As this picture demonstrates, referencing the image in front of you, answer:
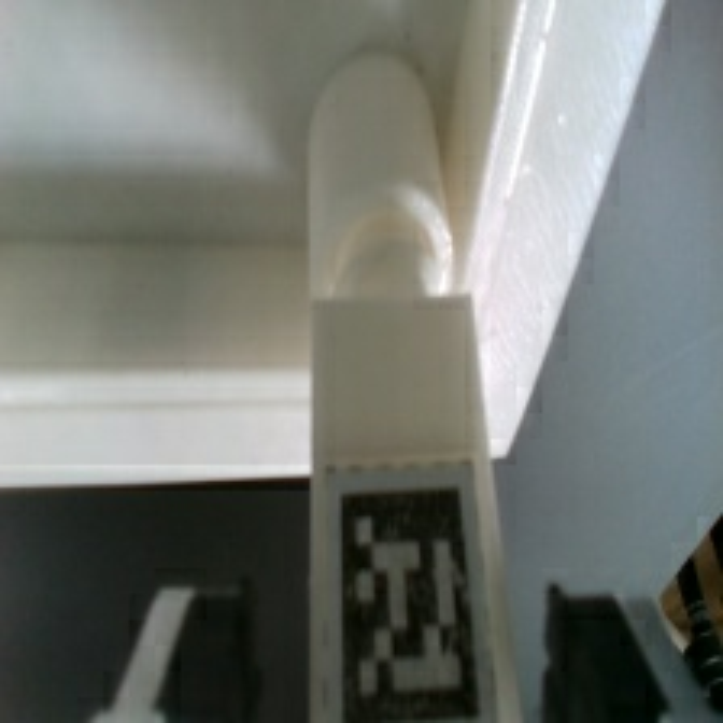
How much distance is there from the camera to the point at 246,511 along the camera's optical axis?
0.702 feet

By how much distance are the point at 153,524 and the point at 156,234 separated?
9.9cm

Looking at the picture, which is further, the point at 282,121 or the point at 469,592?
the point at 282,121

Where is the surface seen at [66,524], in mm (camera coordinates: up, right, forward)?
(-38, -121, 206)

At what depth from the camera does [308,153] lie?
130 millimetres

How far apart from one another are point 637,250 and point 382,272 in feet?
0.34

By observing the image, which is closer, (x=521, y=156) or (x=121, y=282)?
(x=521, y=156)

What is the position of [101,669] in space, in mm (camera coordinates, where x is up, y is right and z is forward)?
(-95, -142, 274)

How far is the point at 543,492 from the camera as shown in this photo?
0.747ft

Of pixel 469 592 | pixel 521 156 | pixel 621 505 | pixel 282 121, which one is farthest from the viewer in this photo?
pixel 621 505

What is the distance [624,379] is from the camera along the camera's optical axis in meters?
0.20

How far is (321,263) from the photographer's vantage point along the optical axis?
110 mm

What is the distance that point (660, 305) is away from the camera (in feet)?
0.58

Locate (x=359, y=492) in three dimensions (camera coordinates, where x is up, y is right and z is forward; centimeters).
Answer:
(-1.3, -0.1, 8.6)

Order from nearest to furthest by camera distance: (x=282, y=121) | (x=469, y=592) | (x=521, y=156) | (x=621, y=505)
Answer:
(x=469, y=592) → (x=521, y=156) → (x=282, y=121) → (x=621, y=505)

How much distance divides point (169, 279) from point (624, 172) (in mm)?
129

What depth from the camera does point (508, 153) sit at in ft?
0.34

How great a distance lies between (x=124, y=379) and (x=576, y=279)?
0.443ft

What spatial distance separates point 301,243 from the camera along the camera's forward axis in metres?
0.14

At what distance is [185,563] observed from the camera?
229mm

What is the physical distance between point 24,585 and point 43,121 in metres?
0.16

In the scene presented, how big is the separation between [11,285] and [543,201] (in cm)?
13.1

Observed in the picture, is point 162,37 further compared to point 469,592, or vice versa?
point 162,37
